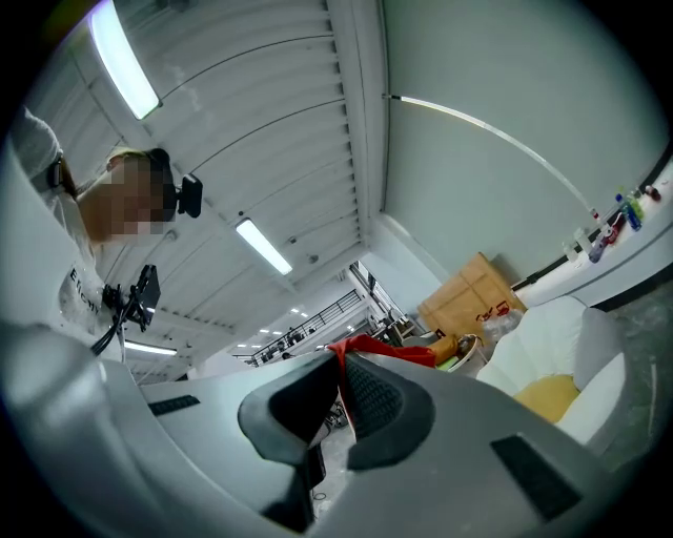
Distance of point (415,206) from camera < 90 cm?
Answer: no
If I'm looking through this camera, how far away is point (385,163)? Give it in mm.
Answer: I'd estimate 2014 mm.
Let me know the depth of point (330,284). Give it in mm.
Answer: Depth: 5788 mm.
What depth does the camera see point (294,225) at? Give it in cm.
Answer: About 246.9 cm from the camera.
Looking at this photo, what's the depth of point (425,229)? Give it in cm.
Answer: Depth: 214.3 cm.
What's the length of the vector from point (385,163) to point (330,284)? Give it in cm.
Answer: roughly 440.6 cm
